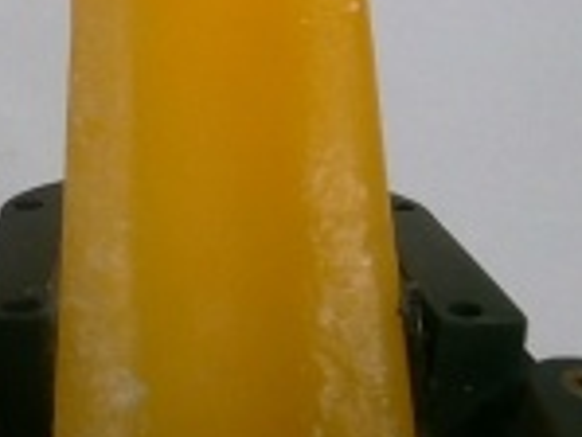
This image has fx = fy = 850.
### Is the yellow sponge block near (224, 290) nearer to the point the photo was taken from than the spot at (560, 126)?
Yes.

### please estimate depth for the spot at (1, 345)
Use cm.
Roughly 7.8 centimeters from the viewpoint.

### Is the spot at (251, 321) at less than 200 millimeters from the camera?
Yes.

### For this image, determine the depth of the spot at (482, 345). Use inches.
Looks like 3.3 inches.

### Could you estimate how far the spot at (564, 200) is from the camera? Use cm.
About 27.5 centimeters.

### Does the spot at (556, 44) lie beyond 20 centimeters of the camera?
Yes.

